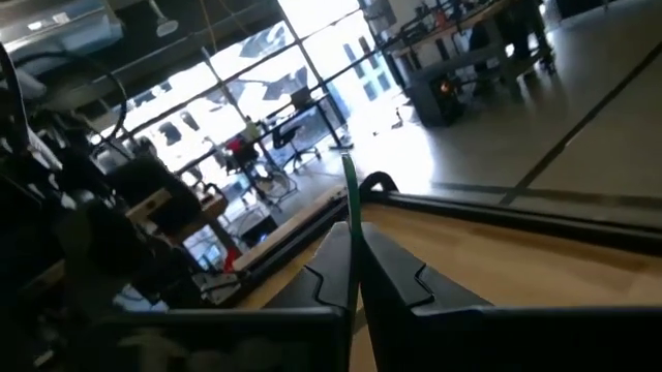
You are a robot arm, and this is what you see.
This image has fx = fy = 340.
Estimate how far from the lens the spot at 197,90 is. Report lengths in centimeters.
440.1 centimeters
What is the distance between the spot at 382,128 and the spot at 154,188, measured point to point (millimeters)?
4271 millimeters
